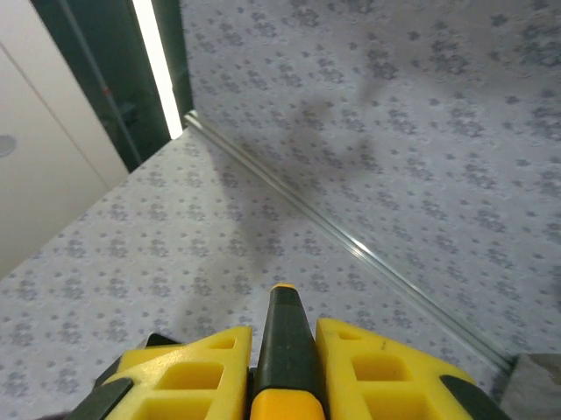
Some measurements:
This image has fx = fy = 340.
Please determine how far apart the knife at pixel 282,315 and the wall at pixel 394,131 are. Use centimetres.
47.6 centimetres
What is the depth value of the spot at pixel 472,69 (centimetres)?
37.8 centimetres
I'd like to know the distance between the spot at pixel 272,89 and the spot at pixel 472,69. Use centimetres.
34.7 centimetres
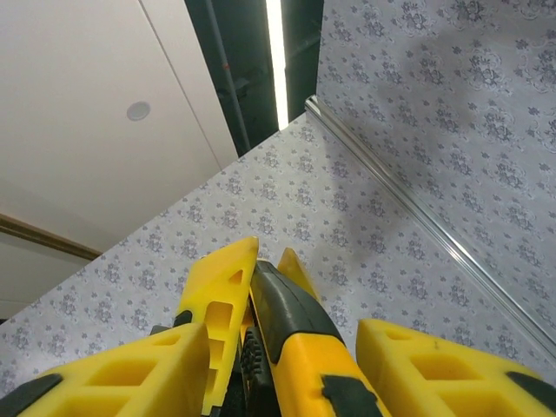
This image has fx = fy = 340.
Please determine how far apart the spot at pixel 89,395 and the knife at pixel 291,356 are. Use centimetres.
3.8 centimetres
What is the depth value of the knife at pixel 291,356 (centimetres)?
6.8 centimetres
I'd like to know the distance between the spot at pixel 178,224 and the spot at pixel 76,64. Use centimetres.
109.2 centimetres
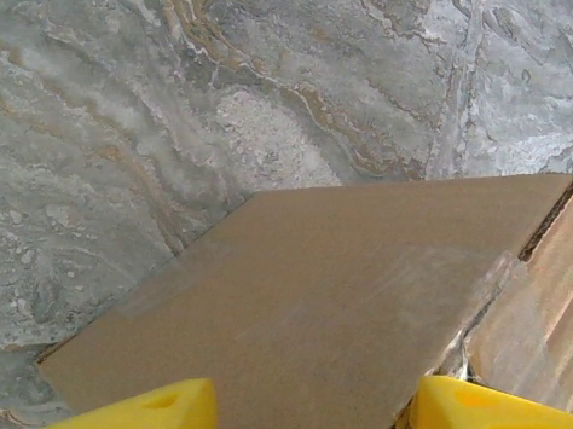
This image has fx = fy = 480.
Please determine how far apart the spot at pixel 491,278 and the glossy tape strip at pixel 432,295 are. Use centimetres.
1.4 centimetres
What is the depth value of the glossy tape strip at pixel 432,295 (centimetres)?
11.3 centimetres
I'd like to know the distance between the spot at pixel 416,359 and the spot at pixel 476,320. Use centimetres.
1.7 centimetres
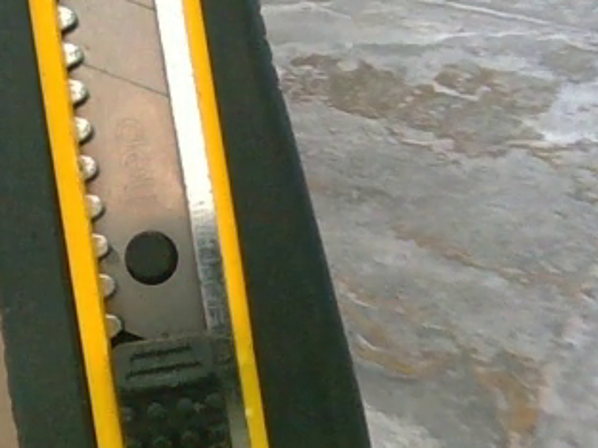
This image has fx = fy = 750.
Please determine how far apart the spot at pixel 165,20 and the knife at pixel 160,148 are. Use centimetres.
1.4 centimetres
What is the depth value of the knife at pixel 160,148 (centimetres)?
7.7 centimetres
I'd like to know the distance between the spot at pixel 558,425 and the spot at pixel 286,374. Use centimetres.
22.9 centimetres
